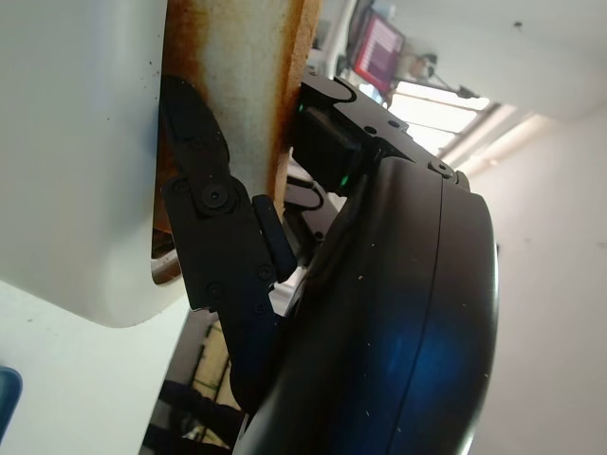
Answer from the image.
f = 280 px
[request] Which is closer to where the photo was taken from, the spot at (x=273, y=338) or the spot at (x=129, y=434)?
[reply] The spot at (x=273, y=338).
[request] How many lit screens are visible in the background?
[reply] One screen
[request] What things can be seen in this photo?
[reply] Black gripper, white rounded object, brown-stained surface, screen, window, white wall
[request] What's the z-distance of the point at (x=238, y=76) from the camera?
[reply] 8.6 cm.
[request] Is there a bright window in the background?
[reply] Yes, a bright window can be seen in the background.
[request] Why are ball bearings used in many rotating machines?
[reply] They reduce friction between moving parts so that shafts and wheels turn smoothly.
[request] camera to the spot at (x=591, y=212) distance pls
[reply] 228.2 cm.
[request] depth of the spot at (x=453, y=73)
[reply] 261.9 cm.
